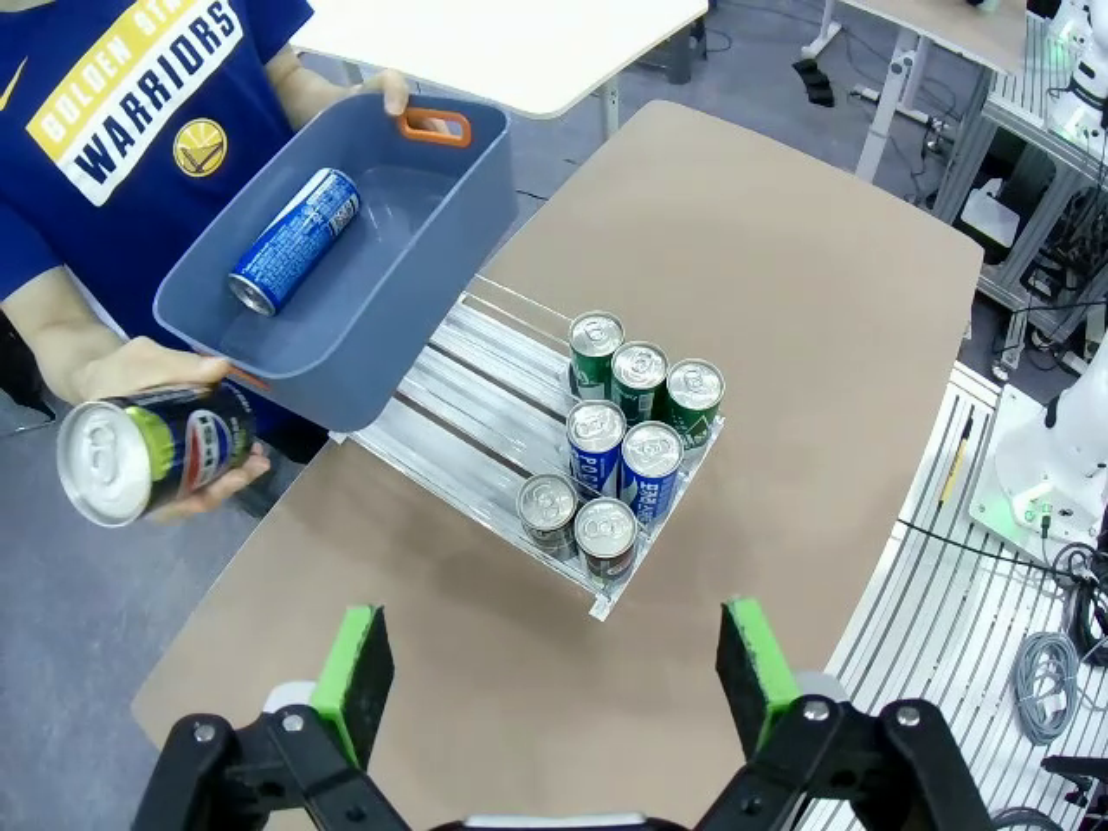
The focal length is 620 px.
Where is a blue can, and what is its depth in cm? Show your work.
Pixel: (651, 449)
Opposite edges: (622, 470), (675, 476)
Apparent size = √((675 − 622)² + (476 − 470)²) = 53 px
Real size ≈ 4.4 cm
Depth = focal length × real size ÷ apparent size = 620 × 4.4 ÷ 53 = 51.5 cm
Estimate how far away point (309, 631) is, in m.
0.605
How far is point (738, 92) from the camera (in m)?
2.258
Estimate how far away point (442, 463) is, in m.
0.675
